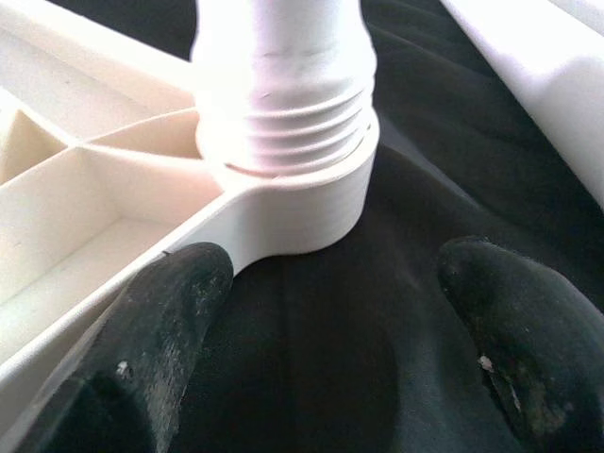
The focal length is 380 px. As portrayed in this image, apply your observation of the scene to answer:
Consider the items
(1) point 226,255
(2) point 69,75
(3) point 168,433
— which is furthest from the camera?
(2) point 69,75

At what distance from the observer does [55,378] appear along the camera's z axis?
0.182ft

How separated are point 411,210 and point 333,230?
39 millimetres

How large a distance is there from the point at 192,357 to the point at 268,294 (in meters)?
0.050

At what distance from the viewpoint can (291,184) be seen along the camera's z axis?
0.335 feet

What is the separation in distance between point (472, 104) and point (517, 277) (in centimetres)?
15.4

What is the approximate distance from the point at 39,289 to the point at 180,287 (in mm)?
92

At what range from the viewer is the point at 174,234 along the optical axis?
0.310 feet

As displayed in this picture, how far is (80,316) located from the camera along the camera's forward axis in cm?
7.9

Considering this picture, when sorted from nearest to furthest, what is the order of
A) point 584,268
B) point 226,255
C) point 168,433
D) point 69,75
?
point 168,433 < point 226,255 < point 584,268 < point 69,75

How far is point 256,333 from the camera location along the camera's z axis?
116 mm

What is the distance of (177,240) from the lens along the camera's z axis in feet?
0.308

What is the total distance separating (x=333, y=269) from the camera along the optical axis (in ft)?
0.429

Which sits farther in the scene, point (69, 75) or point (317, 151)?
point (69, 75)

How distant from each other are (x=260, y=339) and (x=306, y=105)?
6.9 centimetres

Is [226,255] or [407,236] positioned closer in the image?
[226,255]

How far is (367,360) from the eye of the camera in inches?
4.30

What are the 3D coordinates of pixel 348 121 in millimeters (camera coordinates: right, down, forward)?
(12, -26, 97)

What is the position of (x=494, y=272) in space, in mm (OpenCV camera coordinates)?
(38, 10, 76)

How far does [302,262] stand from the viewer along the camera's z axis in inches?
5.22

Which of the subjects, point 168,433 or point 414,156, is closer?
point 168,433

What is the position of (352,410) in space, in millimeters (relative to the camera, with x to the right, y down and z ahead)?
(13, 49, 100)
